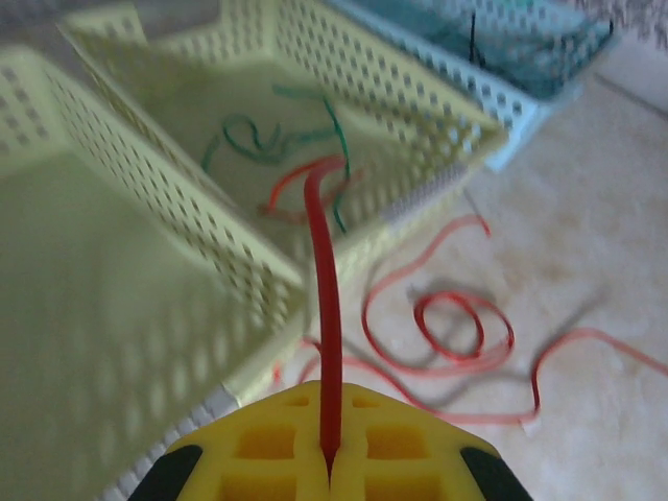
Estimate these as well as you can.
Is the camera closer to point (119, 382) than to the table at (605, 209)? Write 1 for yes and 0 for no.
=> 1
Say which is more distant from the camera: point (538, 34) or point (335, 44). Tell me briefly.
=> I'd go with point (538, 34).
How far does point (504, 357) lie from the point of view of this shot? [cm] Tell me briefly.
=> Depth: 28.6 cm.
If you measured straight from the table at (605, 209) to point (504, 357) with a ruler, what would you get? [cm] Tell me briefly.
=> My estimate is 21.0 cm.
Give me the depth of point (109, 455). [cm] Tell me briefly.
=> Maybe 22.0 cm.
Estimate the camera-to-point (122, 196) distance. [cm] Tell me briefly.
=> Point (122, 196) sits about 31.6 cm away.
